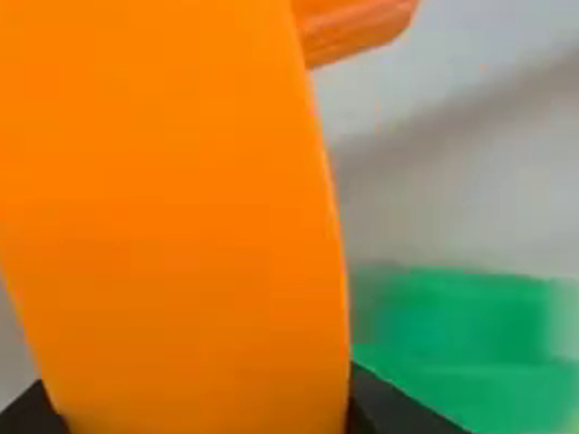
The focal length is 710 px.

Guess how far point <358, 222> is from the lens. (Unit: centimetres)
It's 18.0 centimetres away.

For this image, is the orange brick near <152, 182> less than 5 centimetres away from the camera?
No.

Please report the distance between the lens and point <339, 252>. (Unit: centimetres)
7.9 centimetres, roughly.

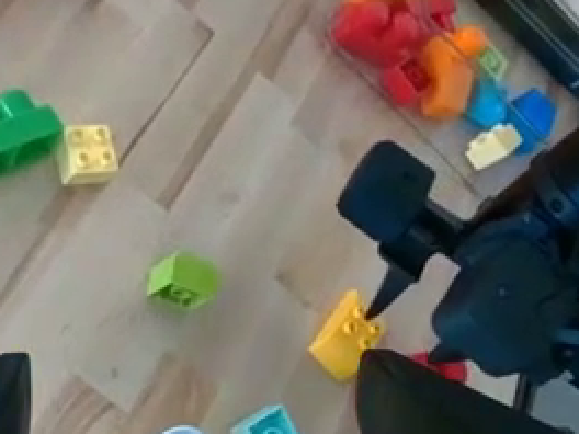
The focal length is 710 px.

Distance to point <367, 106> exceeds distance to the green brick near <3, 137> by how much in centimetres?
Estimated 24.6 centimetres.

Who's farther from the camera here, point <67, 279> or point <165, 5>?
Point <165, 5> is farther.

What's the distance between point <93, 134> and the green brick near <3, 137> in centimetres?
The distance is about 6.3 centimetres.

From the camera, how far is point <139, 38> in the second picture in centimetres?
Approximately 50.3 centimetres.

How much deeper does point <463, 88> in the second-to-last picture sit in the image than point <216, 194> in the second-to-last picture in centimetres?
Point <463, 88> in the second-to-last picture is 11.9 centimetres farther back.

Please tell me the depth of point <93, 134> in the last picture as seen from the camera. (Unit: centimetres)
42.9 centimetres, roughly.

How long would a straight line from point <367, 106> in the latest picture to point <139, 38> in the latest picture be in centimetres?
Best guess: 21.1 centimetres.

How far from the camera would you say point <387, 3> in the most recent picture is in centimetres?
Maybe 62.9 centimetres.

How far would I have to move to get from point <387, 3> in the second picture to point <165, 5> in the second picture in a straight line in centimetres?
Roughly 19.7 centimetres in a straight line.

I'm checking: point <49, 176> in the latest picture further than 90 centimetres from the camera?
No.

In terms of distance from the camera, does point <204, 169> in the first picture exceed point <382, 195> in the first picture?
No.

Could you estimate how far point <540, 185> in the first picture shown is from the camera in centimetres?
The depth is 21.6 centimetres.

